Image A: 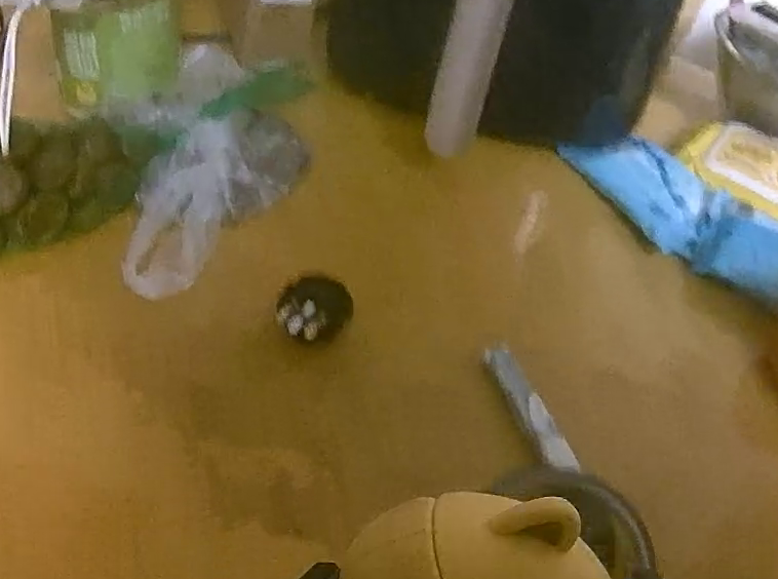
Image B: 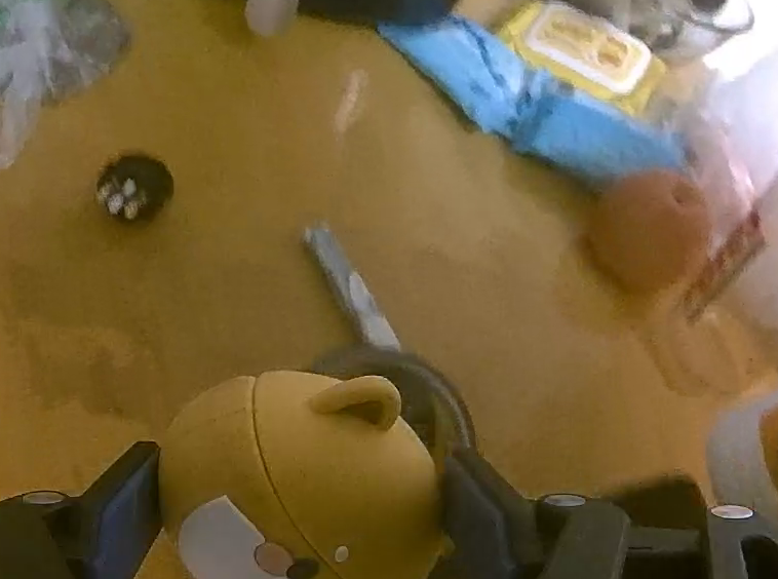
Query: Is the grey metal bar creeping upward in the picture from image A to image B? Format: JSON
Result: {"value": "yes"}
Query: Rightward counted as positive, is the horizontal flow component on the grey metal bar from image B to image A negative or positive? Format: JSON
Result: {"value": "positive"}
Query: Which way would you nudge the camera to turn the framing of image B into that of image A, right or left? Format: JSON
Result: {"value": "left"}
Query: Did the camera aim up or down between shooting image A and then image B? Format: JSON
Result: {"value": "down"}
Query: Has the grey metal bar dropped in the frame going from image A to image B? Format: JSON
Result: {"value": "no"}
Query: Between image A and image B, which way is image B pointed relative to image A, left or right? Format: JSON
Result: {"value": "right"}
